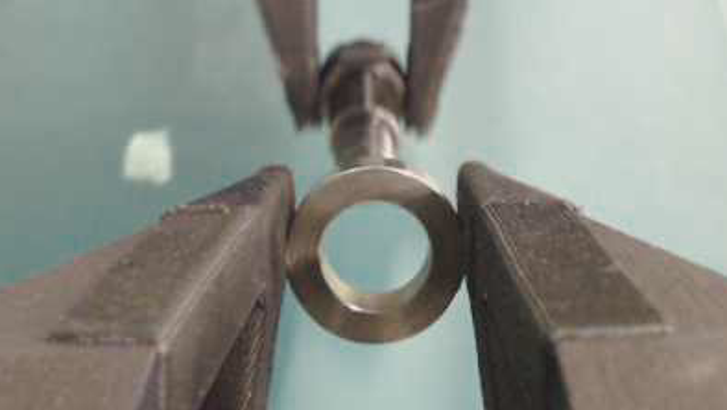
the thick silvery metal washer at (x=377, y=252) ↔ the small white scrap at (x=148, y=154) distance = 2.7 in
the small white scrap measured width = 0.5 in
